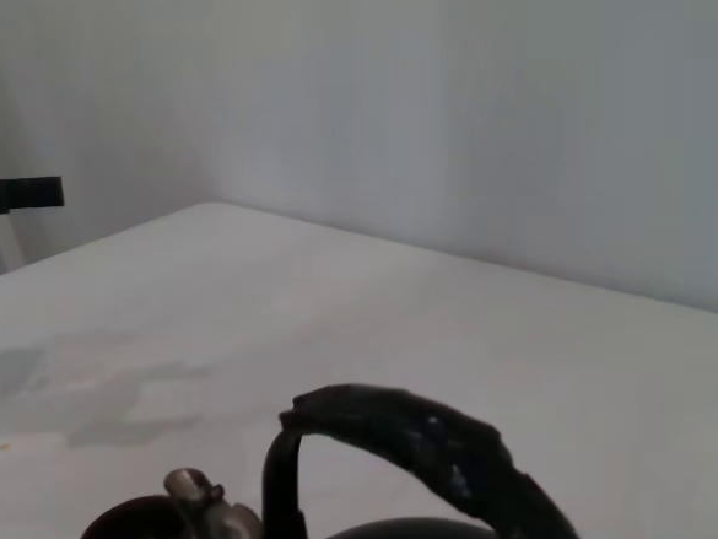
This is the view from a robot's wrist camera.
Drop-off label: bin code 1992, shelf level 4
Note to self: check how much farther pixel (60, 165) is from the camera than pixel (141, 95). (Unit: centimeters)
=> 30.5 cm
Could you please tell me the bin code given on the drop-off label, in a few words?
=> Bin code 1992
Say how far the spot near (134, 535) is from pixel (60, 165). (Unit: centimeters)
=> 108.2 cm
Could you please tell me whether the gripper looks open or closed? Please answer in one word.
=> Open
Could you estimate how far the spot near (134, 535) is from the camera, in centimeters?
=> 36.7 cm
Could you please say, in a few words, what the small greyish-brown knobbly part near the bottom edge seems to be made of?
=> It looks like metal.
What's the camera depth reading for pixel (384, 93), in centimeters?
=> 68.9 cm
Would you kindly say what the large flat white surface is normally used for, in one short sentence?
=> It is normally used as a surface for putting things on.
